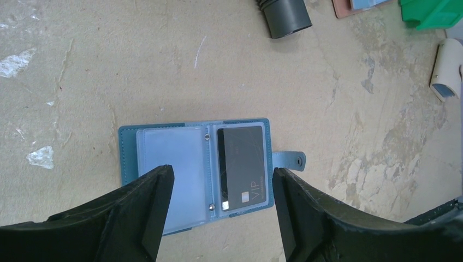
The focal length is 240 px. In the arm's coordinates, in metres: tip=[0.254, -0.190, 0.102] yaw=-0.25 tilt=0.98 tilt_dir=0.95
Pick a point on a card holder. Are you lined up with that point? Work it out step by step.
Card holder: pixel (182, 144)
Going straight down, the gripper lands at: (185, 161)
Gap right in the image ≈ -0.003 m
Gap up in the image ≈ 0.016 m
Image right, in the arm's axes = (cos(yaw), sin(yaw)) = (cos(-0.25), sin(-0.25)) = (0.969, -0.247)
Image up, in the arm's axes = (-sin(yaw), cos(yaw)) = (0.247, 0.969)
Move = gap right * image right + gap up * image up = -0.003 * (0.969, -0.247) + 0.016 * (0.247, 0.969) = (0.001, 0.016) m
Target = tip + move = (0.254, -0.190) + (0.001, 0.016) = (0.255, -0.174) m
Distance to move = sqrt(0.001^2 + 0.016^2) = 0.016 m
Lined up (within 0.02 m)? 0.016 < 0.02, so yes
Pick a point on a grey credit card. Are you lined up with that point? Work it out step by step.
Grey credit card: pixel (240, 140)
Going straight down, the gripper lands at: (185, 161)
Gap right in the image ≈ 0.061 m
Gap up in the image ≈ 0.021 m
Image right, in the arm's axes = (cos(yaw), sin(yaw)) = (cos(-0.25), sin(-0.25)) = (0.969, -0.247)
Image up, in the arm's axes = (-sin(yaw), cos(yaw)) = (0.247, 0.969)
Move = gap right * image right + gap up * image up = 0.061 * (0.969, -0.247) + 0.021 * (0.247, 0.969) = (0.064, 0.005) m
Target = tip + move = (0.254, -0.190) + (0.064, 0.005) = (0.318, -0.185) m
Distance to move = sqrt(0.064^2 + 0.005^2) = 0.064 m
Lined up (within 0.02 m)? 0.064 >= 0.02, so no
